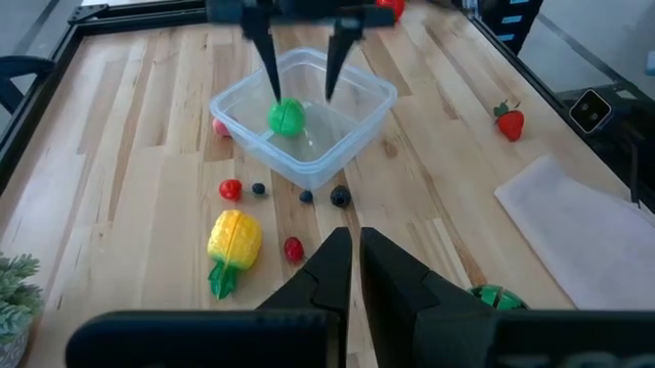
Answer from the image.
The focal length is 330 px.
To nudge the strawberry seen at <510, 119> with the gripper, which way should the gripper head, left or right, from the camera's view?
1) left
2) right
2
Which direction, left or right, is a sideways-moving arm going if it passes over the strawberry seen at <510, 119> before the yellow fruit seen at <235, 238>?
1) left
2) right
1
